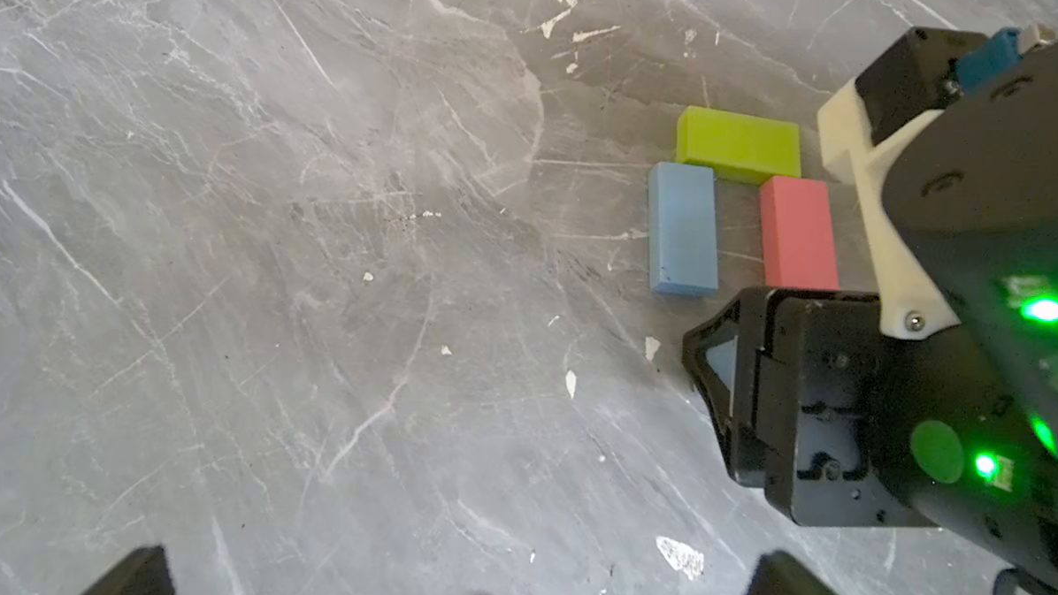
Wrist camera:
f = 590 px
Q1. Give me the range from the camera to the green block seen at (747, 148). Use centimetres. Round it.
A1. It's roughly 31 cm from the lens.

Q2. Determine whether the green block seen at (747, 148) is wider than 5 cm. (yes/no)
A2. No

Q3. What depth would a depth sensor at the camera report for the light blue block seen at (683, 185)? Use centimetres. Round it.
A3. The camera is 30 cm from the light blue block seen at (683, 185).

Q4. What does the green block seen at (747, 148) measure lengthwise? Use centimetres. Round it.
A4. It comes to about 6 cm.

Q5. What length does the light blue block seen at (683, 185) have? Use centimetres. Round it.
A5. It comes to about 6 cm.

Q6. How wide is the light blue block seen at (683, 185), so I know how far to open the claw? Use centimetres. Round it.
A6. 3 cm wide.

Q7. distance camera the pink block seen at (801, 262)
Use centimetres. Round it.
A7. Depth: 29 cm.

